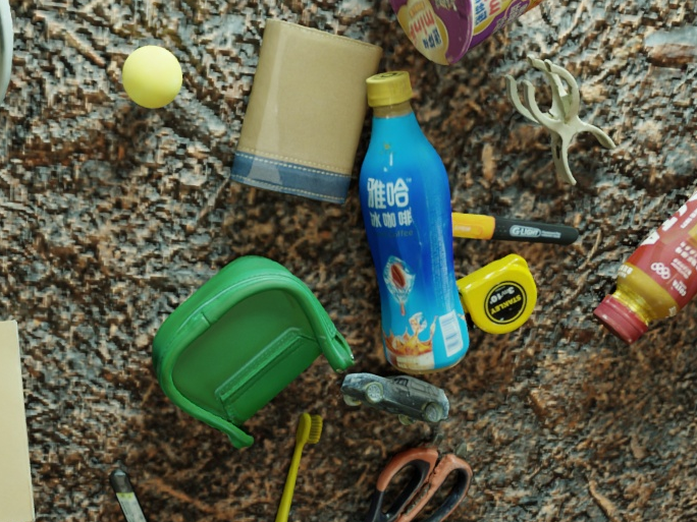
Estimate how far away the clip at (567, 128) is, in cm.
69.1
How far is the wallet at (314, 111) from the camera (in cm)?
65.9
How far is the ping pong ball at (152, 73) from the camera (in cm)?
62.7
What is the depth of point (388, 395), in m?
0.730
